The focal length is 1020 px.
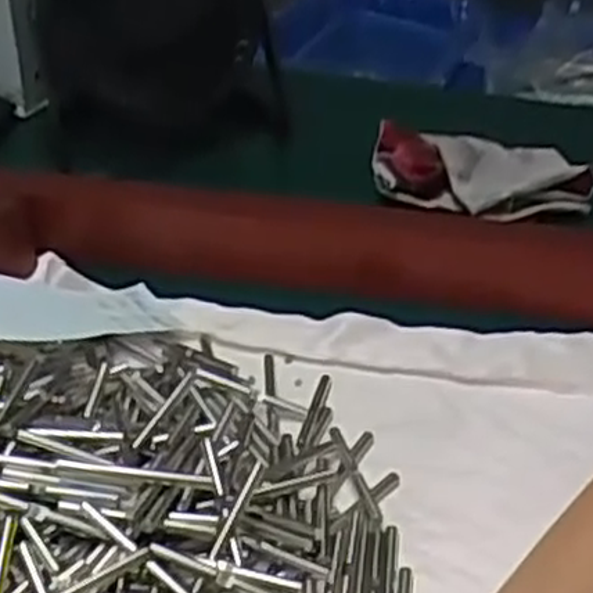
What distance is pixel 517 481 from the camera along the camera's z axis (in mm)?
383

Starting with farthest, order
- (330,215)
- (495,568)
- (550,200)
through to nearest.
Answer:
(550,200)
(330,215)
(495,568)

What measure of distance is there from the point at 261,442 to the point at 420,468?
6.3 centimetres

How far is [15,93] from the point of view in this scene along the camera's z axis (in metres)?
0.67

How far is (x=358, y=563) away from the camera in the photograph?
13.68 inches

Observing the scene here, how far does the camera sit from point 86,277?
0.50 meters

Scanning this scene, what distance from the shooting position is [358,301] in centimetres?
47.3

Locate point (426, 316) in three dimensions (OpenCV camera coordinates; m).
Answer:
(0.060, 0.009, 0.469)

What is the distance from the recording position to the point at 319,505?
376mm

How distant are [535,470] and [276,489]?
10.3 cm

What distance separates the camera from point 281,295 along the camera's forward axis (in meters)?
0.49

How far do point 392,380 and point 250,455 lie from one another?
79 millimetres

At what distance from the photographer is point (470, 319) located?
467mm

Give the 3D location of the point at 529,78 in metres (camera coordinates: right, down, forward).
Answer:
(0.308, -0.286, 1.346)

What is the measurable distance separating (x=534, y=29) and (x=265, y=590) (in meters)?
1.15

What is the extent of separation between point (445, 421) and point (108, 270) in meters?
0.19

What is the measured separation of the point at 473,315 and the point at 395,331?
0.04 metres

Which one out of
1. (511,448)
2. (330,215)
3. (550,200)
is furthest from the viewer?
(550,200)

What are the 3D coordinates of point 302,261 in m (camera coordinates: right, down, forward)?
(0.003, -0.017, 0.492)

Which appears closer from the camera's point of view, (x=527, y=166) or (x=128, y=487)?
(x=128, y=487)

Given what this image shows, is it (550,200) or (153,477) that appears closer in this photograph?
(153,477)

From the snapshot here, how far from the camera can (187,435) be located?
14.78 inches
